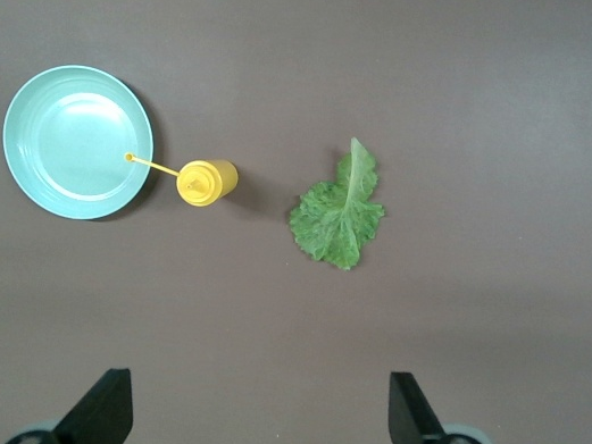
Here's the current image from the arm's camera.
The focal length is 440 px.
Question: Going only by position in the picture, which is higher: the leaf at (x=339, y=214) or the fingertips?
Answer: The leaf at (x=339, y=214)

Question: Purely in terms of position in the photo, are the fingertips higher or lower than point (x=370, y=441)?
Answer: Higher

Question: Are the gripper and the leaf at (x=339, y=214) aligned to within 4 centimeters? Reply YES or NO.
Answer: NO

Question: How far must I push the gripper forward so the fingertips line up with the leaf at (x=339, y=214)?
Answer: About 43 centimeters

